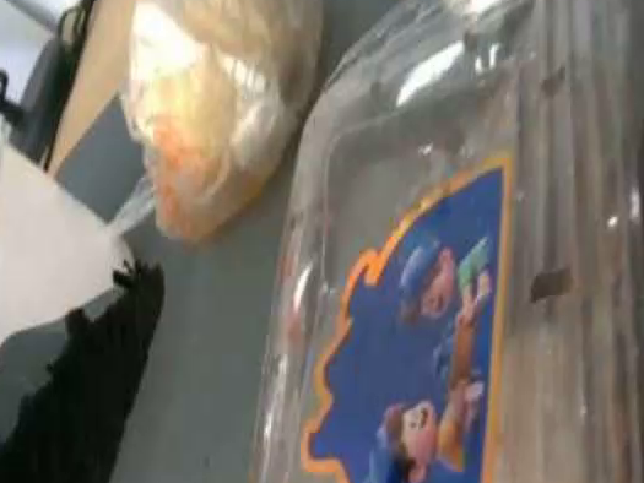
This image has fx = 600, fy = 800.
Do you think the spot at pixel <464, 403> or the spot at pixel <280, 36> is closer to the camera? The spot at pixel <464, 403>.
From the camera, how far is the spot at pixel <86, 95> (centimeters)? Approx. 66.7 centimeters.
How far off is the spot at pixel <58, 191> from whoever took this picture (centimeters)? Approx. 35.3 centimeters.
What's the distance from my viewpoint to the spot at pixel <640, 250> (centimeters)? Approx. 13.4 centimeters.
